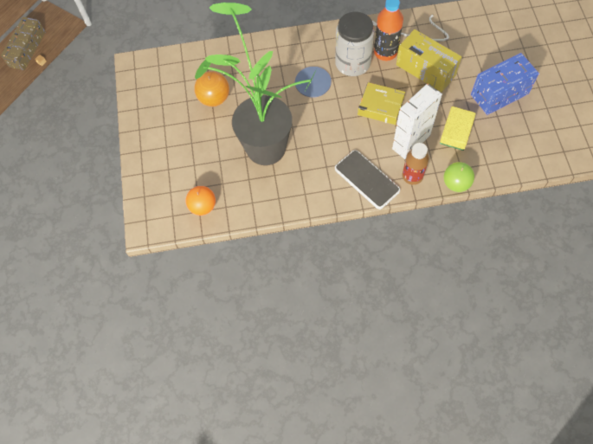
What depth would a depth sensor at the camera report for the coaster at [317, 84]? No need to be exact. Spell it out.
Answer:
one hundred fifty-six centimetres
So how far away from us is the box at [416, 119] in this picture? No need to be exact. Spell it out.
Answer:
one hundred thirty-four centimetres
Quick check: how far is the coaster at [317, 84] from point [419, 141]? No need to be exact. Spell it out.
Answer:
twenty-nine centimetres
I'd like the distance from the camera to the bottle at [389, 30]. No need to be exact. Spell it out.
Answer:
one hundred forty-nine centimetres
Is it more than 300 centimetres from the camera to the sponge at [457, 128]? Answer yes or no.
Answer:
no
